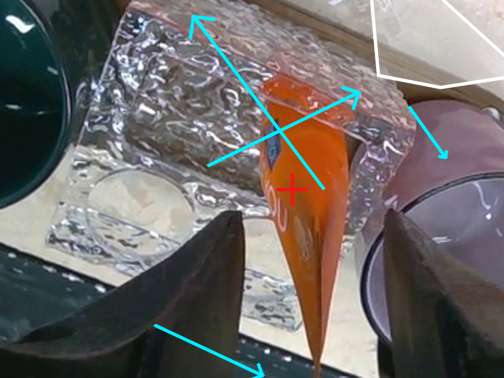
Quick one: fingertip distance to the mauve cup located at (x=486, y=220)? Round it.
17cm
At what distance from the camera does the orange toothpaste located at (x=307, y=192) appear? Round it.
15cm
